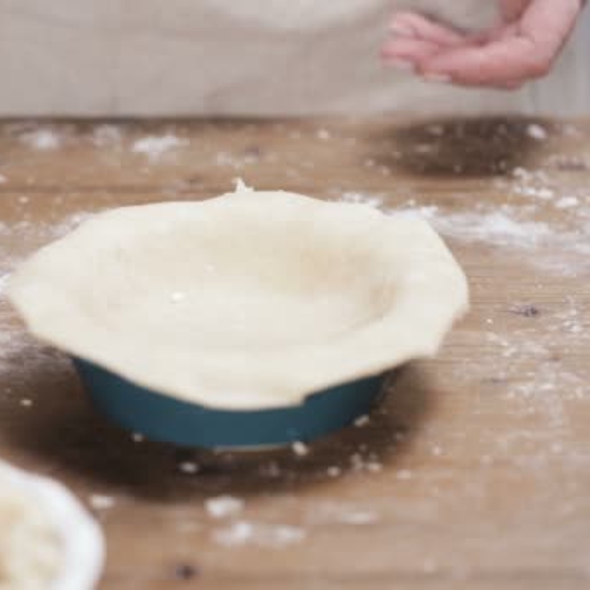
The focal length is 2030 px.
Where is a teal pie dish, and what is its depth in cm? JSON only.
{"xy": [242, 314], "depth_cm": 116.9}
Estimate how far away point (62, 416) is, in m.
1.148
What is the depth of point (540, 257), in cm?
134.5
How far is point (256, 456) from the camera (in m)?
1.097
